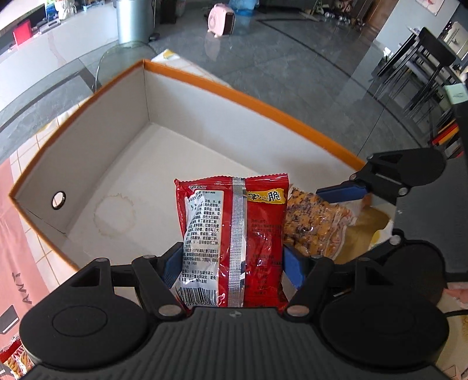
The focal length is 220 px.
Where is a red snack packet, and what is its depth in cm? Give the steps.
Pixel: (231, 219)
Opposite edges: (184, 242), (281, 241)
Apparent size = √((281 − 184)² + (242 − 241)²) = 97 px
Real size ≈ 6.2 cm
Distance from the camera = focal length × real size ÷ apparent size = 220 × 6.2 ÷ 97 = 14.1 cm
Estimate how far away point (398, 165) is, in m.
0.131
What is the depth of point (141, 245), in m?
0.224
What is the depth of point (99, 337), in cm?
4.1
